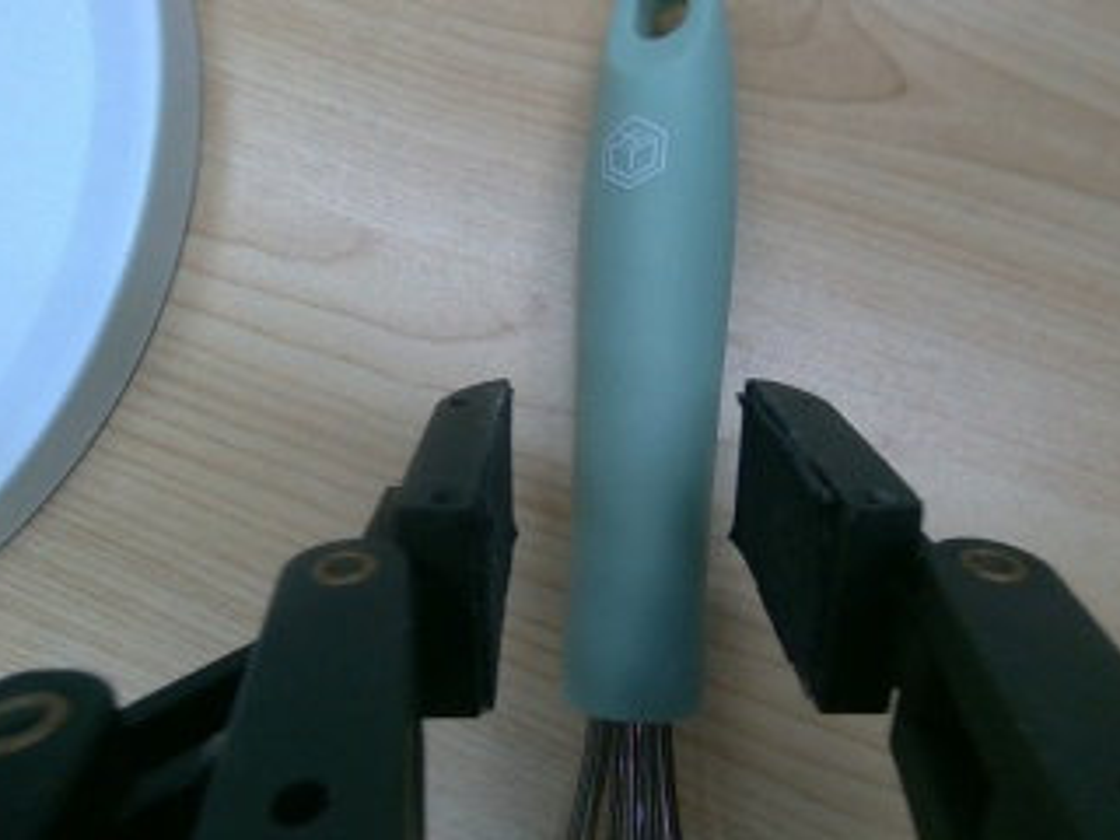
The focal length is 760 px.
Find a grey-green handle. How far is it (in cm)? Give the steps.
Location: (656, 351)
Endpoints: (574, 357), (721, 363)
Size in pixels = sqrt((721 - 574)**2 + (363 - 357)**2) = 147 px
Physical size ~ 1.9 cm
Depth = focal length * physical size / size in pixels = 760 * 1.9 / 147 = 9.8 cm
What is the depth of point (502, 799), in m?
0.133
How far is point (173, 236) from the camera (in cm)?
13.5
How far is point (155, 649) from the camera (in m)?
0.135
